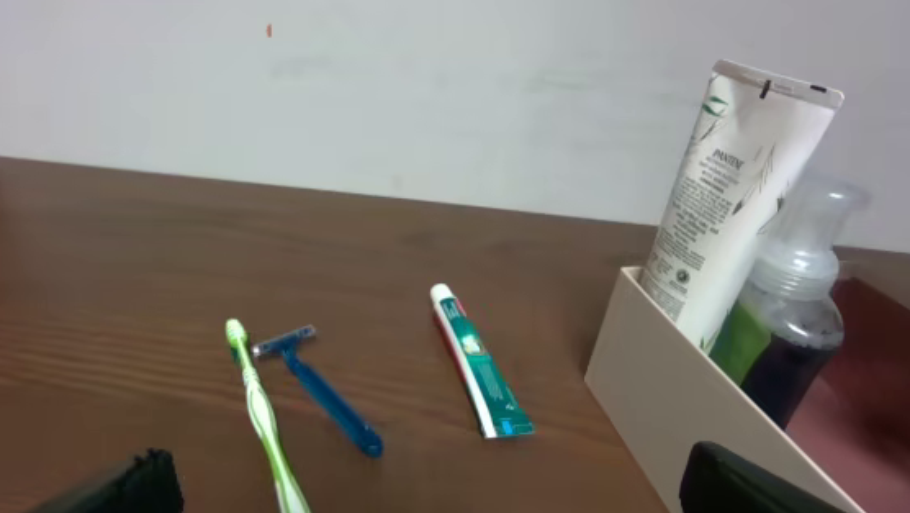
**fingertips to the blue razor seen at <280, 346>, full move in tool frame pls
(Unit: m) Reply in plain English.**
Using the gripper's own axes, the move from the fingertips to the blue razor seen at <280, 346> is 0.096 m to the left, 0.130 m down and 0.243 m forward.

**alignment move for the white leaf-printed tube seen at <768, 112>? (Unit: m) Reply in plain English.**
Before approaching the white leaf-printed tube seen at <768, 112>, the arm must first move 0.164 m to the right and 0.036 m up.

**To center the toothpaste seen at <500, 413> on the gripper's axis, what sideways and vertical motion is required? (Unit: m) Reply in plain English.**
To center the toothpaste seen at <500, 413> on the tool axis, the gripper moves 0.050 m to the right and 0.142 m down.

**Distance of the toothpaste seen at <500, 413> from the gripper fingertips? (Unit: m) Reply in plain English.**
Measured at the fingertips, my distance to the toothpaste seen at <500, 413> is 0.240 m.

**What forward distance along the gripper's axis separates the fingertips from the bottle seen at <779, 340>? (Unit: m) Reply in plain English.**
The approach-axis offset between the TCP and the bottle seen at <779, 340> is 0.159 m.

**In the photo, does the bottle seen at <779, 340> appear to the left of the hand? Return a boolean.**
false

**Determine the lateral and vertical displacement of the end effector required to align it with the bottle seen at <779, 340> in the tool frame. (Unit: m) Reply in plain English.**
In the gripper's own frame, pointing the fingers straight at the bottle seen at <779, 340> calls for a shift of 0.185 m to the right and 0.072 m down.

